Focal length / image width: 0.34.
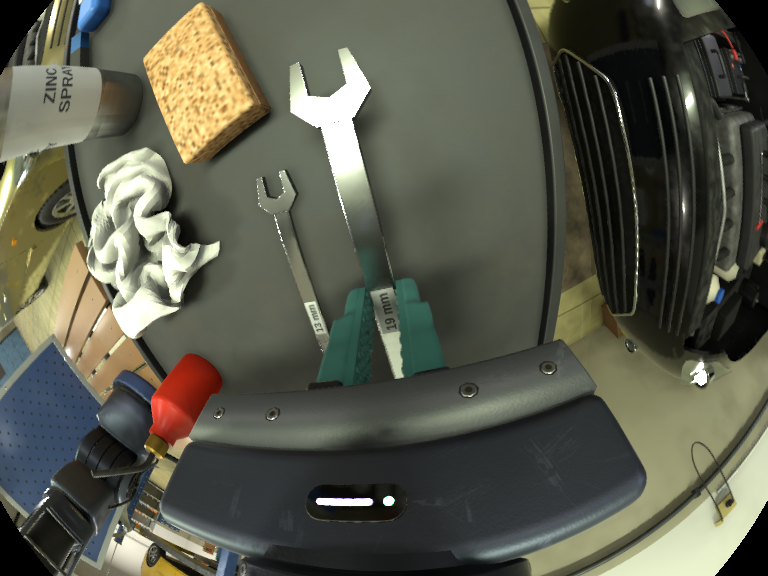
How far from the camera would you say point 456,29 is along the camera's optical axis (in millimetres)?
108

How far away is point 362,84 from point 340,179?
1.90 inches

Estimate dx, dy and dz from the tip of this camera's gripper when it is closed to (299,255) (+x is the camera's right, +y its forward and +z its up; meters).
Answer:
(-0.059, 0.025, 0.029)

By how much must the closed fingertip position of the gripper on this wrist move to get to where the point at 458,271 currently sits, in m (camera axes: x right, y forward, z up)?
(0.054, 0.035, 0.018)

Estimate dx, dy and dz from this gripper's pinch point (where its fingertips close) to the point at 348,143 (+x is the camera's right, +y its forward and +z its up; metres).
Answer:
(-0.017, -0.042, 0.074)

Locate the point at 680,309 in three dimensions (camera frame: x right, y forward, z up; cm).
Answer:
(83.2, 40.0, -6.0)

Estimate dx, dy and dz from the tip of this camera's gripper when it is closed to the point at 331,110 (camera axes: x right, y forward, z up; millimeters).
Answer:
(-25, -51, 88)

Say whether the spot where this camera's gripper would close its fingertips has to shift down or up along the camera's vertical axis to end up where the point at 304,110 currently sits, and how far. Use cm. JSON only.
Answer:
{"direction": "up", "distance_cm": 9.0}

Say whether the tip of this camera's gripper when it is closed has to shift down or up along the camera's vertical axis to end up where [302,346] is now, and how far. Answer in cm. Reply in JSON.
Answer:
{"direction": "down", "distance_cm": 4.5}

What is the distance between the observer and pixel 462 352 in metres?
0.22

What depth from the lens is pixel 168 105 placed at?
10.1 centimetres

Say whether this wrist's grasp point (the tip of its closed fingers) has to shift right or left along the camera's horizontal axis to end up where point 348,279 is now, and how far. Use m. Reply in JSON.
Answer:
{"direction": "left", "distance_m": 0.026}

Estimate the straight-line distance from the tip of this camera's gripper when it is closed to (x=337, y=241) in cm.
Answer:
5.6

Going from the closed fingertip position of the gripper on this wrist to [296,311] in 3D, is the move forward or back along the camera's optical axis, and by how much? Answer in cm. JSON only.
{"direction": "forward", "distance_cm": 5.1}

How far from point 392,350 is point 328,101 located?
14.6cm

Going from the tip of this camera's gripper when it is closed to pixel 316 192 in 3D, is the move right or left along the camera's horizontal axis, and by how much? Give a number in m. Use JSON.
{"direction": "left", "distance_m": 0.045}

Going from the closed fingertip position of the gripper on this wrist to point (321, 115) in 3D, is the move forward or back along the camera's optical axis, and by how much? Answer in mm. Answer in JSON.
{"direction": "back", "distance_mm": 50}

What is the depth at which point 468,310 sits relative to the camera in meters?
0.20

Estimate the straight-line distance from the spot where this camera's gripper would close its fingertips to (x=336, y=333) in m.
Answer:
0.05
